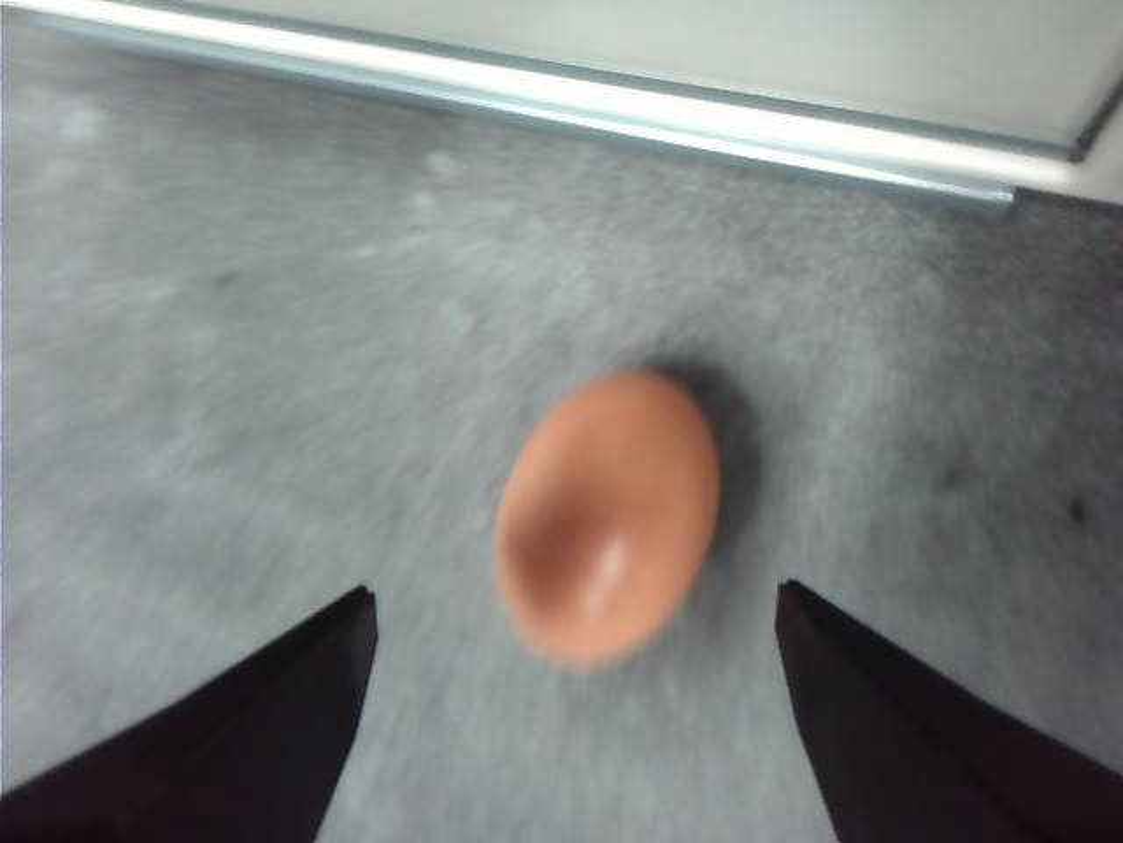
narrower than 0.8 inches, the egg? Write 1 for yes and 0 for no. 0
Report the depth value at the egg. [inches] Tell me briefly. Around 6 inches.
